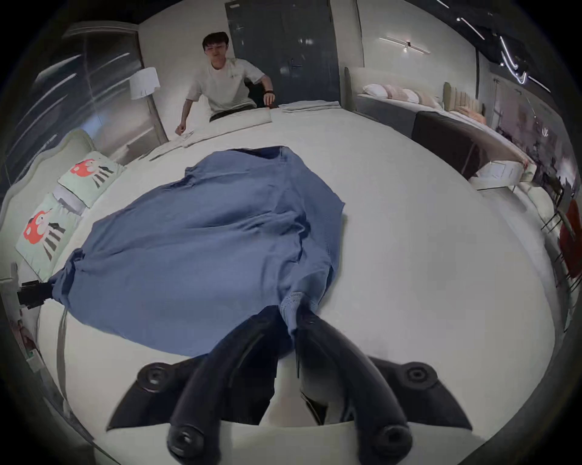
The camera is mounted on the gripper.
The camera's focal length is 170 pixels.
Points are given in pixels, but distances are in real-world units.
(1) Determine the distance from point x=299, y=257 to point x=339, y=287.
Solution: Approx. 0.043 m.
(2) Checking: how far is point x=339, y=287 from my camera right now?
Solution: Approx. 0.139 m.
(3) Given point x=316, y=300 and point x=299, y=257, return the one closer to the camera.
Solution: Point x=316, y=300.
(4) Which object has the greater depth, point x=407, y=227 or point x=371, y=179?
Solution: Point x=371, y=179.
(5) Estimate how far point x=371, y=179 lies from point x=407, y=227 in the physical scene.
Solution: Approx. 0.103 m.
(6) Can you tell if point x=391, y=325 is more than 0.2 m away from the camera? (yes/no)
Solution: No.
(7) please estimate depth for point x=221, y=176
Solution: Approx. 0.275 m.
